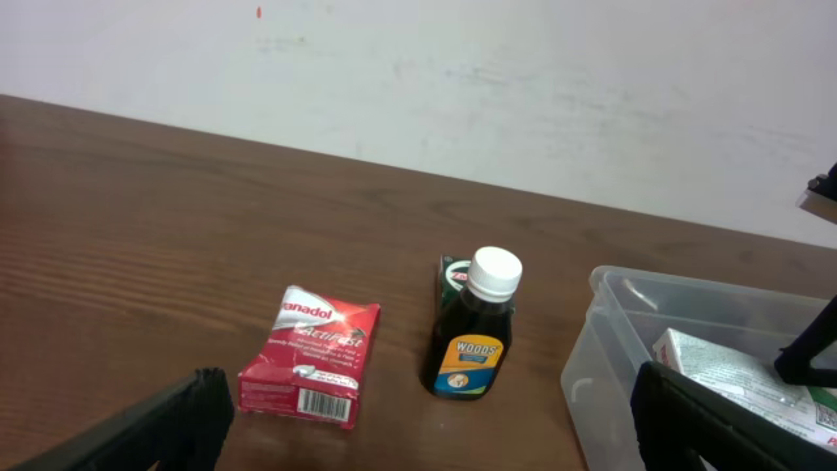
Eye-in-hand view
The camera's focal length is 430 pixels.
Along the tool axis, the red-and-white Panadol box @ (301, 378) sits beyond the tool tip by 113 mm.
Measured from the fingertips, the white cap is 156 mm away.
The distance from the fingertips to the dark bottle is 168 mm.
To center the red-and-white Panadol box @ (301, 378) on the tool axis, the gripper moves 69 mm to the left and 110 mm down.
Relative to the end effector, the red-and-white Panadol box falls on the left.
